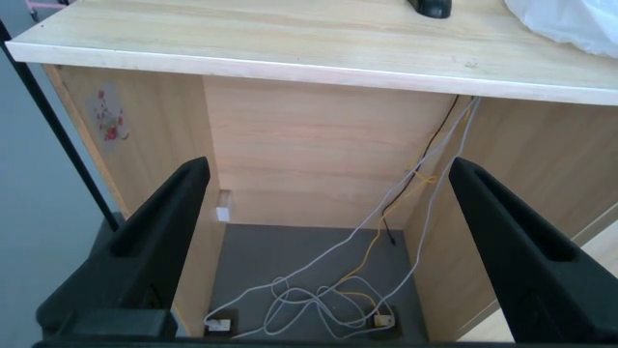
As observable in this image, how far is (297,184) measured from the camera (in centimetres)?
118.2

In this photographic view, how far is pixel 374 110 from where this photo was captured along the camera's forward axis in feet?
3.148

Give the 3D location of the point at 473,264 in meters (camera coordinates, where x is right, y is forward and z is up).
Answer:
(0.456, 0.901, -0.235)

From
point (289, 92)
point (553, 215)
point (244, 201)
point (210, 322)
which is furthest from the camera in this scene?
point (244, 201)

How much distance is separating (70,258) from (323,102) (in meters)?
1.012

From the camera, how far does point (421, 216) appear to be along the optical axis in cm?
122.4

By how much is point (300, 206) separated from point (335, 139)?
13.89 inches

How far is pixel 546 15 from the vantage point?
0.441m

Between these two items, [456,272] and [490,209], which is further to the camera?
[456,272]

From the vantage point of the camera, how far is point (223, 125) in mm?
991

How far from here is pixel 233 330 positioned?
108.9 cm

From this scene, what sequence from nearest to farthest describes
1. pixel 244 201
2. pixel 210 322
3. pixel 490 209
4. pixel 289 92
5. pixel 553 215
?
pixel 490 209
pixel 553 215
pixel 289 92
pixel 210 322
pixel 244 201

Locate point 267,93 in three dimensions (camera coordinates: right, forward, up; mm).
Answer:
(-116, 914, 243)

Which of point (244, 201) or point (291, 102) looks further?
point (244, 201)

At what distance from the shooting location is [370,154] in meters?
1.081

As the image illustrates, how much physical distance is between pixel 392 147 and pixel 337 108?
0.787ft

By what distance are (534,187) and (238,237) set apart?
3.267 ft

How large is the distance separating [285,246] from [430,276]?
0.548m

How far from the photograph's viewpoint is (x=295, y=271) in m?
1.235

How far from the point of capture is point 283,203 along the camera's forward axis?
1260mm

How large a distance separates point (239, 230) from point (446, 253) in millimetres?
774

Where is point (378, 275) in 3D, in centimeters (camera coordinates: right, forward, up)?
(26.5, 125.2, -36.7)
